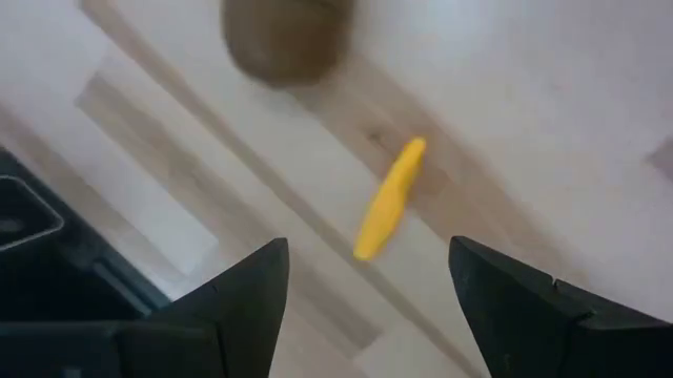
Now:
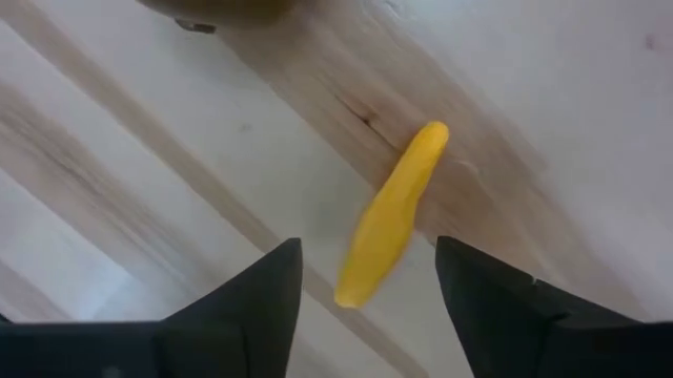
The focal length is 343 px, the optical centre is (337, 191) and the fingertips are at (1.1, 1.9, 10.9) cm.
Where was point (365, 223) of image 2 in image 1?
[372, 200]
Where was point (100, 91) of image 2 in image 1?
[211, 125]
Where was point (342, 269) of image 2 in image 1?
[359, 233]
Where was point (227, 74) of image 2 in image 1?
[289, 111]
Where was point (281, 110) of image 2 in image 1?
[321, 132]
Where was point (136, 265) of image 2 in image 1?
[223, 233]
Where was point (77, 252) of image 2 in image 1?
[186, 225]
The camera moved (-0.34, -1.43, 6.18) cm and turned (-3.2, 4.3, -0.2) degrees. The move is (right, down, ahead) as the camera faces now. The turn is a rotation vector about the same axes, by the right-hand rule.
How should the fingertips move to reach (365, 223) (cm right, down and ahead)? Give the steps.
Match in image 1: (372, 200)
Lens distortion: small
With the camera's turn undone = (372, 200) rotated by (3.2, -4.3, 0.2) degrees = (346, 181)
Shift in y = 181 - 223 = -42 px
Pixels from centre = 181 - 191 = -10 px
Depth = (focal length · move down - pixels from centre · move ahead) / shift = (343 · (-1.43) - (-10) · 6.18) / (-42) = (-490.49 - (-61.8)) / (-42) = -428.69 / (-42) = 10.2 cm
Right of the camera = (x - centre x) · depth / focal length = (365 - 337) · 10.2 / 343 = 0.8 cm
Down from the camera = (y - centre y) · depth / focal length = (223 - 191) · 10.2 / 343 = 1.0 cm
Offset = (right, down, depth) - fingertips = (0.8, 1.0, 10.2) - (1.1, 1.9, 10.9) = (-0.3, -0.9, -0.7) cm
Would the fingertips close on that exact spot? maybe
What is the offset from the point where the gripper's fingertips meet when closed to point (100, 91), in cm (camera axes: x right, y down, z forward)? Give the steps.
Match in image 1: (211, 125)
Lens distortion: small
With the camera's turn undone = (211, 125) rotated by (3.2, -4.3, 0.2) degrees = (179, 102)
Shift in x = 179 - 100 = 79 px
Pixels from centre = 179 - 337 = -158 px
Depth = (focal length · move right - pixels from centre · move ahead) / shift = (343 · (-0.34) - (-158) · 6.18) / 79 = (-116.62 - (-976.44)) / 79 = 859.82 / 79 = 10.9 cm
Right of the camera = (x - centre x) · depth / focal length = (100 - 337) · 10.9 / 343 = -7.5 cm
Down from the camera = (y - centre y) · depth / focal length = (91 - 191) · 10.9 / 343 = -3.2 cm
Offset = (right, down, depth) - fingertips = (-7.5, -3.2, 10.9) - (1.1, 1.9, 10.9) = (-8.6, -5.1, 0.0) cm
Would the fingertips close on that exact spot? no
